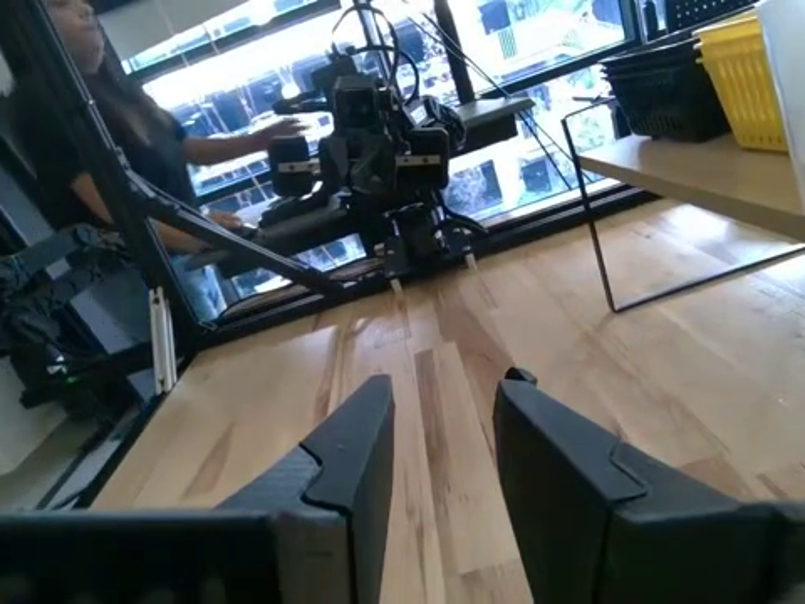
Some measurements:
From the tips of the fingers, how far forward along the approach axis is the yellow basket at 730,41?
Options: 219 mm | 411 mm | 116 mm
219 mm
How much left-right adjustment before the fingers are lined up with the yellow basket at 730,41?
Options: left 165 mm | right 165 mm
right 165 mm
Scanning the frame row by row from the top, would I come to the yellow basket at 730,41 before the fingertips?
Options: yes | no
yes
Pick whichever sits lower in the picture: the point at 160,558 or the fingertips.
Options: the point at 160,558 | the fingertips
the point at 160,558
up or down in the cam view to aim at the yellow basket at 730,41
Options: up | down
up
